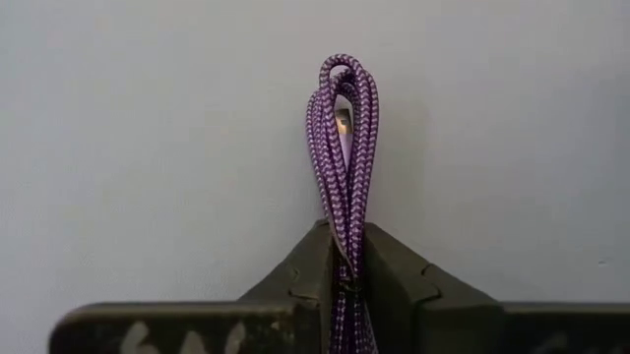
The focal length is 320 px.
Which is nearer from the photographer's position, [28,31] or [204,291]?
[204,291]

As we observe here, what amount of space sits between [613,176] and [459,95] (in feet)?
0.258

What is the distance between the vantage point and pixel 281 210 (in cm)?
12.2

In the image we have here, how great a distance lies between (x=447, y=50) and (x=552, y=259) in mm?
111

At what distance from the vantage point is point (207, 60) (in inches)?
5.80

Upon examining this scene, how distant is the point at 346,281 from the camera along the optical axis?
95 millimetres

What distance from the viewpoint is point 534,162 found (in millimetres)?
144

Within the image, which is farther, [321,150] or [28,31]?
[28,31]

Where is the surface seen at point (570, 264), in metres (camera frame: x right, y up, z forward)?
(0.101, -0.033, 0.125)

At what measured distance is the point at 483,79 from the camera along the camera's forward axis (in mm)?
161

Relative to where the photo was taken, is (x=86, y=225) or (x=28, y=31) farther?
(x=28, y=31)

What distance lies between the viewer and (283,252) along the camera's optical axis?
0.379ft

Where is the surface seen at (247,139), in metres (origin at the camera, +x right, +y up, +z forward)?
(-0.029, 0.017, 0.133)

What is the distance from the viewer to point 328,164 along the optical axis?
0.109 meters

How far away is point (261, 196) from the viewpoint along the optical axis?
12.3cm

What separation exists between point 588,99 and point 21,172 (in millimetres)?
258

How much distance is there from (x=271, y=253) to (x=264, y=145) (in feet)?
0.147
